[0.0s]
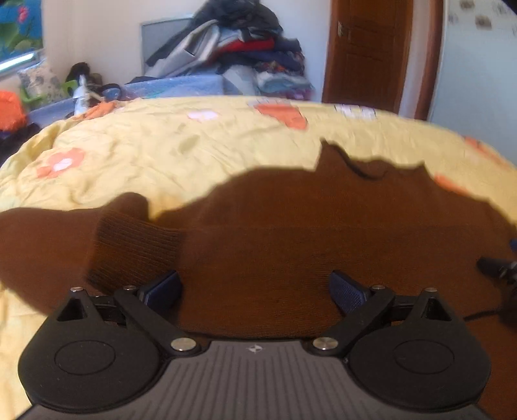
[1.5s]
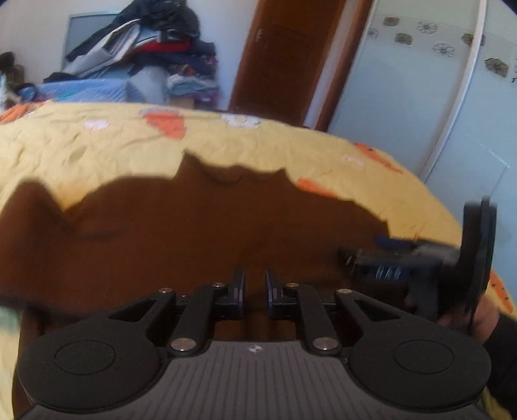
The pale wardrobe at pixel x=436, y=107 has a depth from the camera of 70.5 cm.
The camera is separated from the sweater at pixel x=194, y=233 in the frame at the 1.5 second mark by 23.3 cm.
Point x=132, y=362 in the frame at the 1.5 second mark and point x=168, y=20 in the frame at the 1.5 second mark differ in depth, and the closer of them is point x=132, y=362 in the frame at the 1.5 second mark.
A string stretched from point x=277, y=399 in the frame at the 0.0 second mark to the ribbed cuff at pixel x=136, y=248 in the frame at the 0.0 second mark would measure 14.3 cm.
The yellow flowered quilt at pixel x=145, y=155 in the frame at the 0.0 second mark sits 28.4 cm from the camera.
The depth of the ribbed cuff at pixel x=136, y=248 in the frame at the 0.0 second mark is 15.3 cm.
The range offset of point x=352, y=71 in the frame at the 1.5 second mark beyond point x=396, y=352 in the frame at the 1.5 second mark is 110.1 cm.
